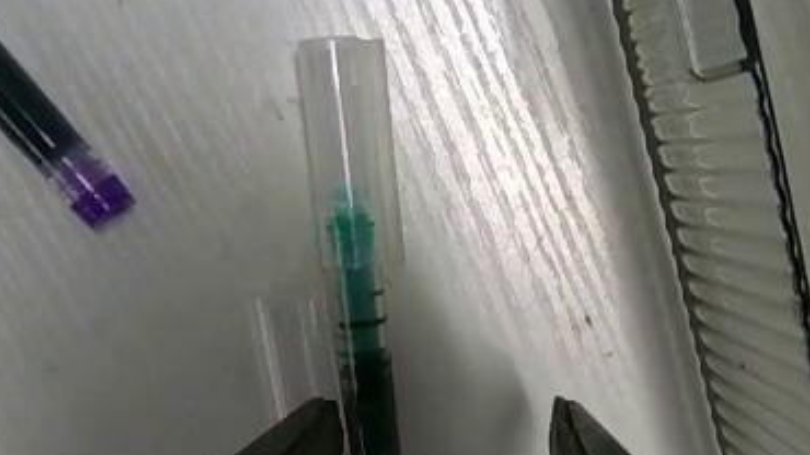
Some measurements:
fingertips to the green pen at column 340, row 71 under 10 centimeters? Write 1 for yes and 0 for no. 1
